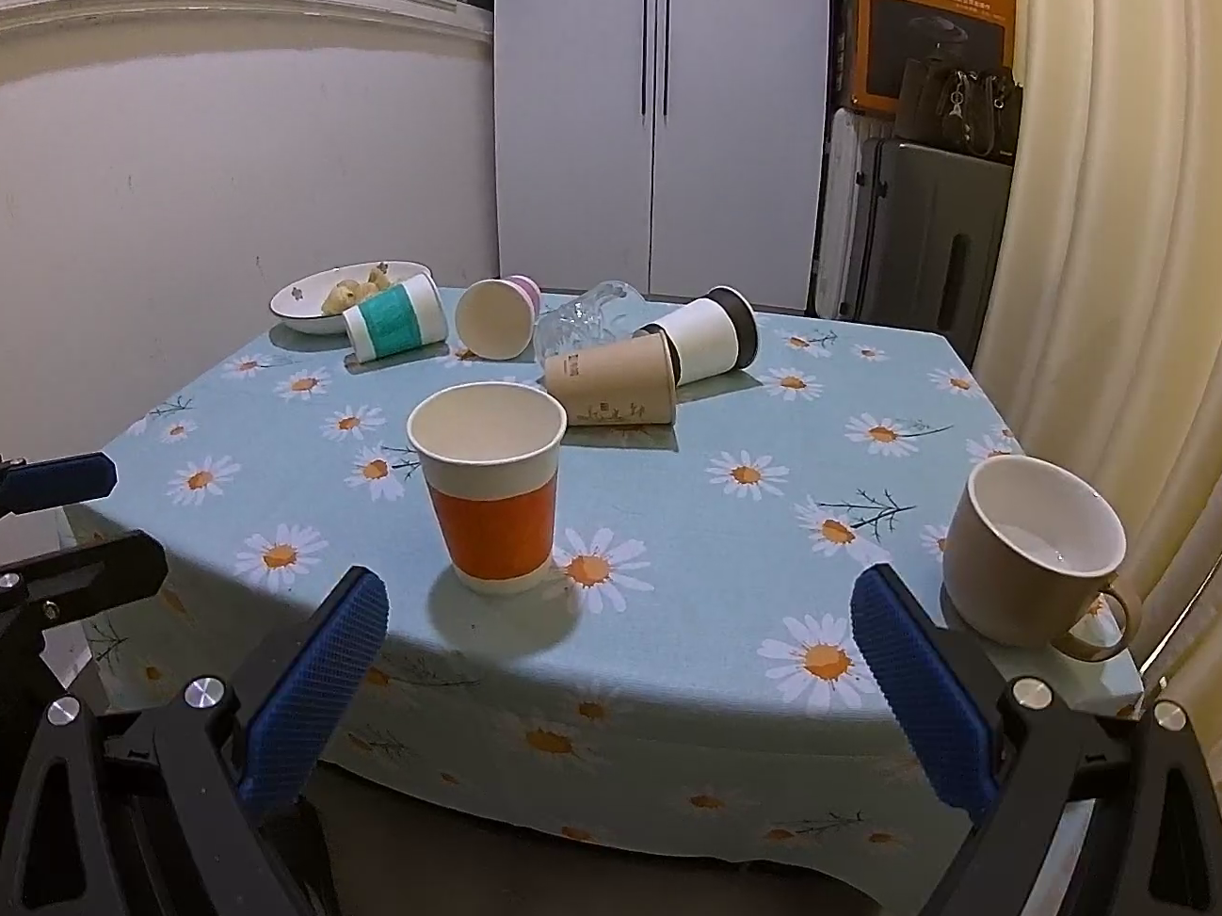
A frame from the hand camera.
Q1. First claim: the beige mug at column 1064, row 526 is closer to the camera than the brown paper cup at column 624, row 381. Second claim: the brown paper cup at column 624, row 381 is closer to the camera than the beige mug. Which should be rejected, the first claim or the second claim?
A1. the second claim

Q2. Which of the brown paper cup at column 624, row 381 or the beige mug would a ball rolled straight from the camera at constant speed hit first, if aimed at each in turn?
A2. the beige mug

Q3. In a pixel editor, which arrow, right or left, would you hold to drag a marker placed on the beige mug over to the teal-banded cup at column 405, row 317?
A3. left

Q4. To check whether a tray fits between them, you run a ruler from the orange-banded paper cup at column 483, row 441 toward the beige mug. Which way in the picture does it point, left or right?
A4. right

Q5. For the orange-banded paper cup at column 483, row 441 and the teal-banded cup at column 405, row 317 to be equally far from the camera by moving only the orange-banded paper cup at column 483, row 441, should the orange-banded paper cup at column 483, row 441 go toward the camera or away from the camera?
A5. away from the camera

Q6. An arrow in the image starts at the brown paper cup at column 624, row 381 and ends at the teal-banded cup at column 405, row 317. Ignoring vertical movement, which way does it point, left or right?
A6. left

